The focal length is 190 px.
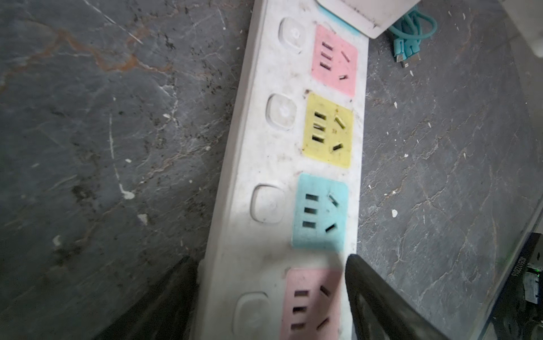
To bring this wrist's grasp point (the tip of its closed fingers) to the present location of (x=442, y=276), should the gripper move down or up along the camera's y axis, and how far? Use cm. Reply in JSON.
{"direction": "down", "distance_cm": 5.8}

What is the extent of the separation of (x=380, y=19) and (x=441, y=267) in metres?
0.222

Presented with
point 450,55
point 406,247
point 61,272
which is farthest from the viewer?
point 450,55

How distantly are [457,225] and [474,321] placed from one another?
0.316 feet

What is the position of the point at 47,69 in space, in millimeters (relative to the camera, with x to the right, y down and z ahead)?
(-97, -37, 82)

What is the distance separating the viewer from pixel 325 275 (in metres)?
0.096

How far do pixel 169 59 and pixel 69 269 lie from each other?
0.330 feet

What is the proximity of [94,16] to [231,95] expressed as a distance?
0.234 feet

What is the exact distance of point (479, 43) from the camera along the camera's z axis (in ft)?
0.989

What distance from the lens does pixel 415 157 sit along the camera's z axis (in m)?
0.192

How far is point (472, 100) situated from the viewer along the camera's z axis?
0.266 meters

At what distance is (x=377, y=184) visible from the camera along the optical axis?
16.3 centimetres

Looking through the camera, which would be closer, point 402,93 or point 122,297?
point 122,297

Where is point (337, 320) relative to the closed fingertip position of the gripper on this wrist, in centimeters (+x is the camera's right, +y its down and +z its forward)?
(3.4, 2.4, 0.1)

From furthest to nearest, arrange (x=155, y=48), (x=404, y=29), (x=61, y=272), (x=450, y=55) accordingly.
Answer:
(x=450, y=55)
(x=404, y=29)
(x=155, y=48)
(x=61, y=272)

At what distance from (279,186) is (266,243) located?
2.4cm

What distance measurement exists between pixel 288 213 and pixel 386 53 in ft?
0.625

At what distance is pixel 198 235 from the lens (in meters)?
0.101

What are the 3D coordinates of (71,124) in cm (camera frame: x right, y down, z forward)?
(-8.8, -1.5, 8.4)

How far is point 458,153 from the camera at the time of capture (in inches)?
9.14

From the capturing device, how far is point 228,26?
0.121 metres

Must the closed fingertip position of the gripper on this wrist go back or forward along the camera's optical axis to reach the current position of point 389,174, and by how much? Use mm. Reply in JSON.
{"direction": "forward", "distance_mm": 78}

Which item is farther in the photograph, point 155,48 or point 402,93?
point 402,93

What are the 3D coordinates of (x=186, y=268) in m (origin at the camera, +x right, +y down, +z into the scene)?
(-0.039, 0.047, 0.088)

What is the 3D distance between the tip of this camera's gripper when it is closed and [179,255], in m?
0.046

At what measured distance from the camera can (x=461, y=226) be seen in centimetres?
21.6

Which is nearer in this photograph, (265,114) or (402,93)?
(265,114)
